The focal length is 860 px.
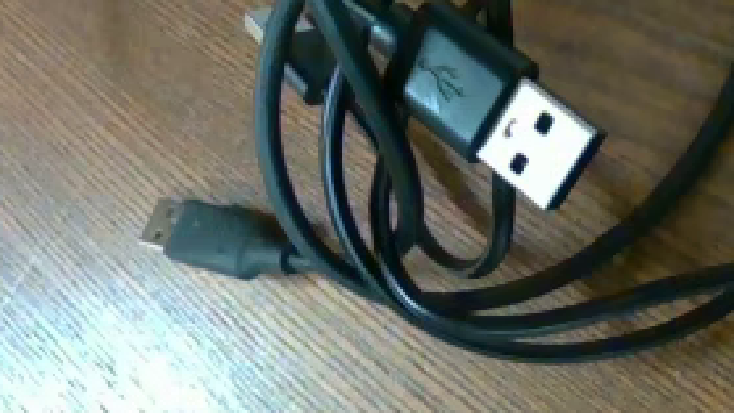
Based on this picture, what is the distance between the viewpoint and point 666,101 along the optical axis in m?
0.156

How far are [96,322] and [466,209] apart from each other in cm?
10.3

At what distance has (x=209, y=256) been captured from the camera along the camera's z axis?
7.92 inches

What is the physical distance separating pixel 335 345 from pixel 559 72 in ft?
0.240

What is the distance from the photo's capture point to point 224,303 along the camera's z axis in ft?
0.661

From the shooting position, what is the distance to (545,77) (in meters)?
0.171

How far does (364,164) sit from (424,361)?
4.6cm

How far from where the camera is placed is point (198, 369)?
200mm

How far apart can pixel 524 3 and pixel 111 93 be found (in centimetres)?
11.8

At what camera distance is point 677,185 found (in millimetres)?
148

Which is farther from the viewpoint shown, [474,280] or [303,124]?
[303,124]

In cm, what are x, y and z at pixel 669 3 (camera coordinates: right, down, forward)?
(5.9, -3.9, 16.0)

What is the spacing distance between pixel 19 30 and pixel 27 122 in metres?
0.031

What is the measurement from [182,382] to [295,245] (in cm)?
4.7

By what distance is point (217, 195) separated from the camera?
0.691ft

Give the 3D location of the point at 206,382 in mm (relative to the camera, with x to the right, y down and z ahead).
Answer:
(-35, 40, 198)

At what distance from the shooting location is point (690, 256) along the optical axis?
0.479 ft

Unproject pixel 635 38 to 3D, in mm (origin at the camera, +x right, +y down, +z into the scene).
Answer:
(52, -33, 162)

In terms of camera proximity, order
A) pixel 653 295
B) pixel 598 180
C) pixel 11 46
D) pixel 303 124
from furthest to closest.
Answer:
pixel 11 46, pixel 303 124, pixel 598 180, pixel 653 295

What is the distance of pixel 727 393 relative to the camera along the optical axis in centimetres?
13.7

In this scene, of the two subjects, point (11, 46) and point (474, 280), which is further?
point (11, 46)

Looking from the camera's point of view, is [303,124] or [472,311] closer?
[472,311]

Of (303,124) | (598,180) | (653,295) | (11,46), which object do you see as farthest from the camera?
(11,46)
